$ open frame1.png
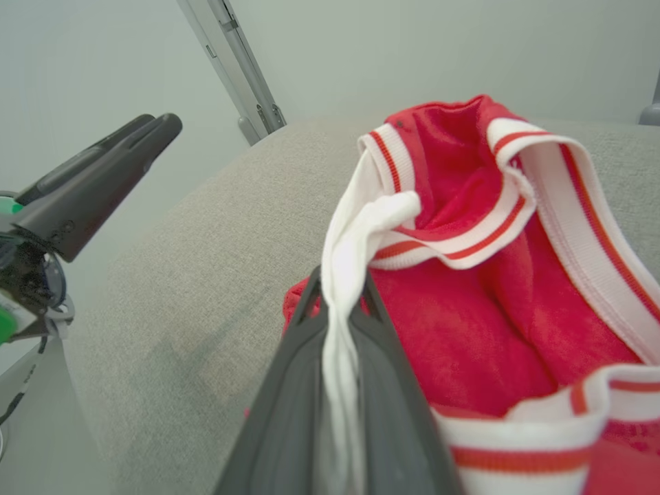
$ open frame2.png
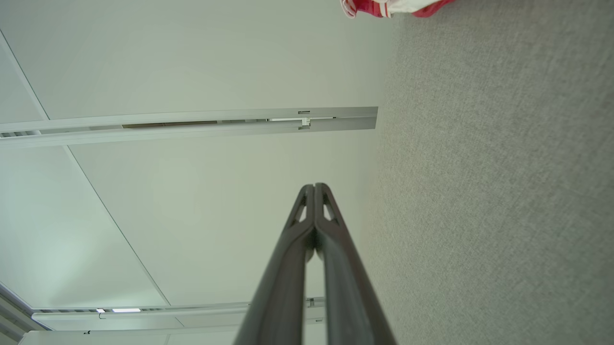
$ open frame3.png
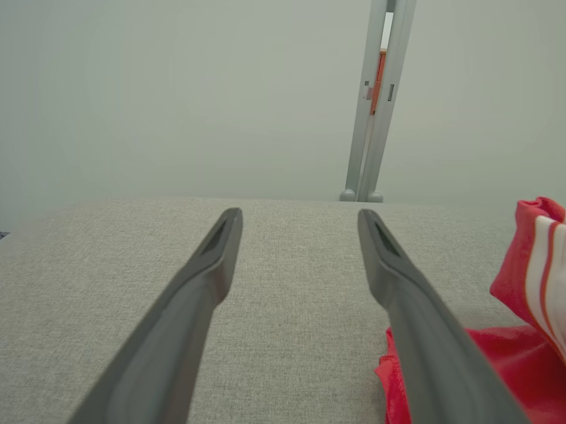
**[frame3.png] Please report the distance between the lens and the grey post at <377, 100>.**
Around 61.8 cm

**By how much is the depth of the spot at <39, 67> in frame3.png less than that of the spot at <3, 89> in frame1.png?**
16.3 cm

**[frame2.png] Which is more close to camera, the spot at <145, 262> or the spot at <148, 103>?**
The spot at <148, 103>

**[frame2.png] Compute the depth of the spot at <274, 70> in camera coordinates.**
Around 63.9 cm

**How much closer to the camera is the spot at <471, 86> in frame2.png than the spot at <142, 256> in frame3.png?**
12.7 cm

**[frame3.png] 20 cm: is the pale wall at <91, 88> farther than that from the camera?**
Yes

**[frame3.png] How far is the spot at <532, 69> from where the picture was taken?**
Around 56.4 cm

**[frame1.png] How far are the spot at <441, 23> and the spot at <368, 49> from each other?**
Around 18.9 cm

